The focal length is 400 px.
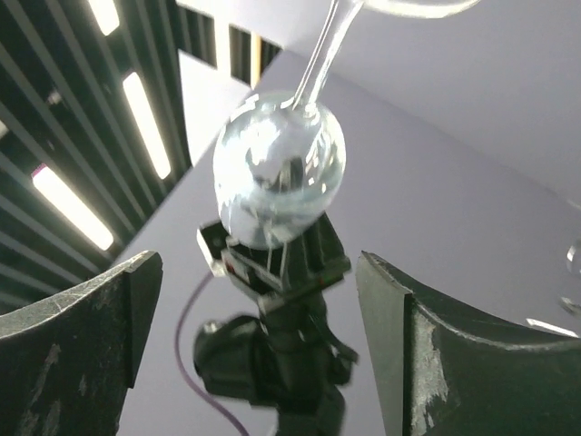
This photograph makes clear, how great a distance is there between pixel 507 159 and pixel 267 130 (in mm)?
844

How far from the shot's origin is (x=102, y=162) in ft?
8.15

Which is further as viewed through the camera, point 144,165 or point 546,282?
point 144,165

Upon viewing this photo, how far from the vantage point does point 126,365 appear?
0.11 m

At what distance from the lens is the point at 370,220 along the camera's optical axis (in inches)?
33.15

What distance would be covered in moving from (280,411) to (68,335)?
1.012 ft

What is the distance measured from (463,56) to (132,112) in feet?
7.22

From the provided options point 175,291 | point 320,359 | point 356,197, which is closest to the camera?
point 320,359

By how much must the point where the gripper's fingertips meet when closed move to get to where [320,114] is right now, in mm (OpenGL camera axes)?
(27, 66, -37)

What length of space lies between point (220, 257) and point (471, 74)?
62.6 cm

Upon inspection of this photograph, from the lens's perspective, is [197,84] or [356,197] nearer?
[356,197]

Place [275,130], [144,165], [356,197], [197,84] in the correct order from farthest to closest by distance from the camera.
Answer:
[144,165] > [197,84] > [356,197] > [275,130]

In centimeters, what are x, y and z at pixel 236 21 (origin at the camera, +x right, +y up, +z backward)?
(-13.4, 48.6, -96.1)

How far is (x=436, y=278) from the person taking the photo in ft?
2.65

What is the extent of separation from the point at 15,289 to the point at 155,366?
257.7 centimetres

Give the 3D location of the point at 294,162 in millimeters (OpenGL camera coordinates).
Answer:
(2, 26, -186)

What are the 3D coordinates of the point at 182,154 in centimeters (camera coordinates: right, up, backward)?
(-92.9, 54.3, -334.7)

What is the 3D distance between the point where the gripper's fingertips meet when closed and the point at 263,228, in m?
0.07

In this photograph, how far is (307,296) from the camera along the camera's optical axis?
0.29 metres

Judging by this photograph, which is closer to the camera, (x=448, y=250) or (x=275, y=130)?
(x=275, y=130)

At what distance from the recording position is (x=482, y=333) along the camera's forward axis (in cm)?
7.4

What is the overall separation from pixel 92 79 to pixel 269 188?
86.78 inches

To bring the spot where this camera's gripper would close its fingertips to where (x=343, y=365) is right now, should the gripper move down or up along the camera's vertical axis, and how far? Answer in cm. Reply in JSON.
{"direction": "down", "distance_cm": 11.6}

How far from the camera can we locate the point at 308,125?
0.596 ft

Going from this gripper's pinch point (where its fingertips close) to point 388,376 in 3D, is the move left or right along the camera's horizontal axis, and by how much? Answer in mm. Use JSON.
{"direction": "right", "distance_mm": 40}

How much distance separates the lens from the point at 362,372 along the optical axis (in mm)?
744

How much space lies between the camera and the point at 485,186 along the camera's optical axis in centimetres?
87.8
